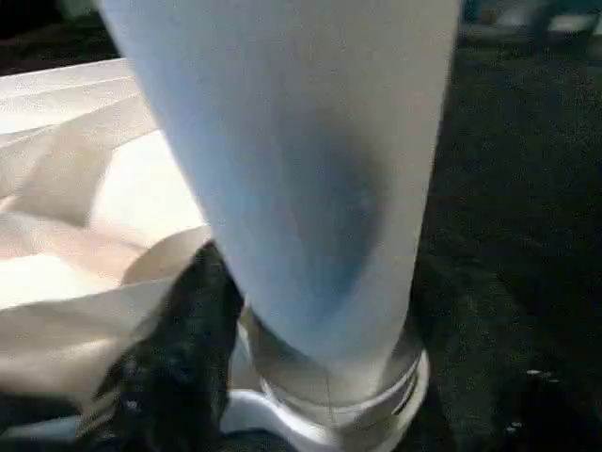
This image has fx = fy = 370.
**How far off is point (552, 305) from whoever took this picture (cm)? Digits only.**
15.8

